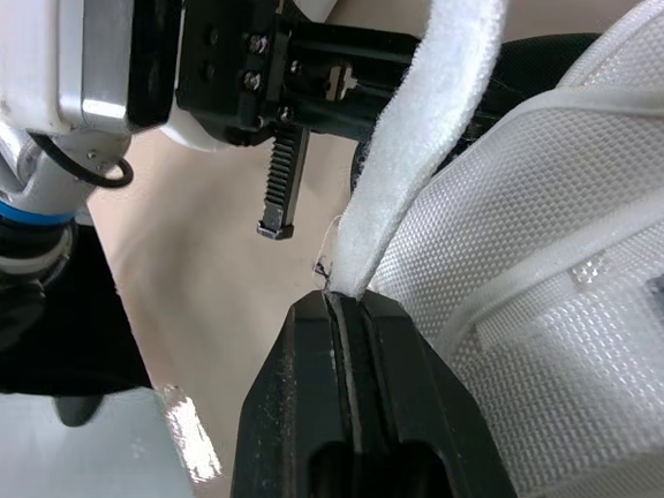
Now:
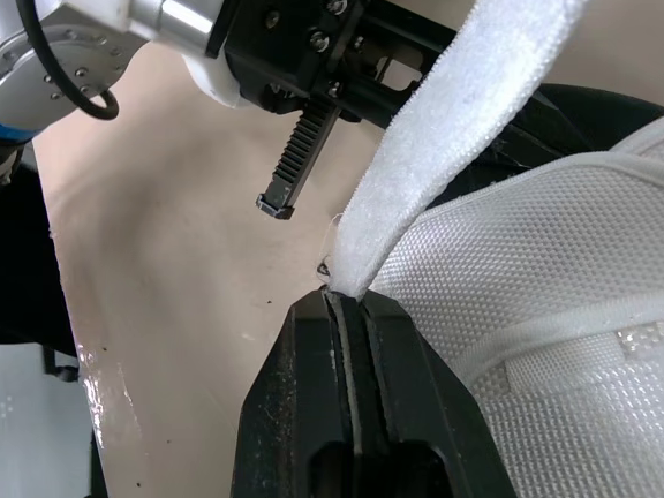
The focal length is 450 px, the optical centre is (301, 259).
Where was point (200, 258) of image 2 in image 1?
[236, 288]
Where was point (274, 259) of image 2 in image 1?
[297, 275]
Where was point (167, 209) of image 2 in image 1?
[203, 249]
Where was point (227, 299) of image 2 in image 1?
[265, 319]
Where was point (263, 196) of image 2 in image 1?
[261, 223]
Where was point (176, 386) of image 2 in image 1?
[238, 407]
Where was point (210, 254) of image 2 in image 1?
[244, 281]
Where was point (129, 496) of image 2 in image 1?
out of view
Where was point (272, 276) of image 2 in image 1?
[298, 290]
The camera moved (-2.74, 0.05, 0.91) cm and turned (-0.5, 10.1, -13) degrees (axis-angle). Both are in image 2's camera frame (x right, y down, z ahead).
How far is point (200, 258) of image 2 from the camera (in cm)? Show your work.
Same point in image 1: (236, 288)
Lens distortion: small
With the camera's turn undone = (236, 288) rotated by (0.5, -10.1, 13) degrees = (148, 260)
Disparity in x = 148 - 200 = -52 px
Pixels from centre = 148 - 301 = -153 px
Depth = (focal length × move right - pixels from centre × move ahead) / disparity = (450 × (-2.74) - (-153) × 0.91) / (-52) = (-1233 - (-139.23)) / (-52) = -1093.77 / (-52) = 21.0 cm
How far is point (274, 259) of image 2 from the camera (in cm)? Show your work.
Same point in image 1: (297, 275)
Lens distortion: small
With the camera's turn undone = (297, 275) rotated by (0.5, -10.1, 13) degrees = (214, 261)
Disparity in x = 214 - 274 = -60 px
Pixels from centre = 214 - 301 = -87 px
Depth = (focal length × move right - pixels from centre × move ahead) / disparity = (450 × (-2.74) - (-87) × 0.91) / (-60) = (-1233 - (-79.17)) / (-60) = -1153.83 / (-60) = 19.2 cm
